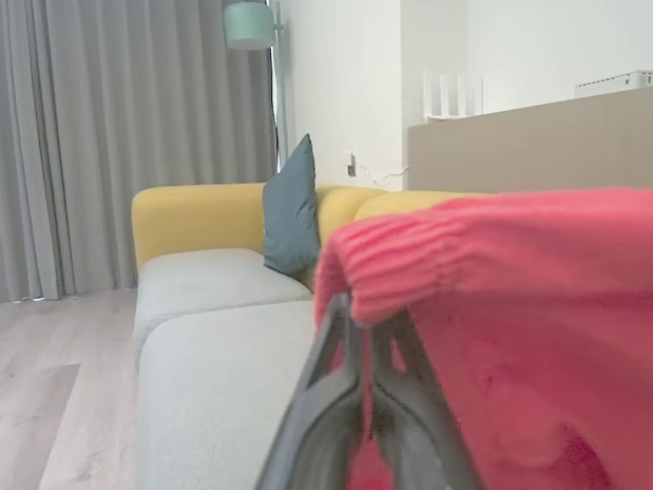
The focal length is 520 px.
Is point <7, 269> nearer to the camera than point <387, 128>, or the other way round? Point <387, 128>
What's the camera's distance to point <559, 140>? Roughly 1.15 m
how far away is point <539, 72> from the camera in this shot Roughly 1.57 m
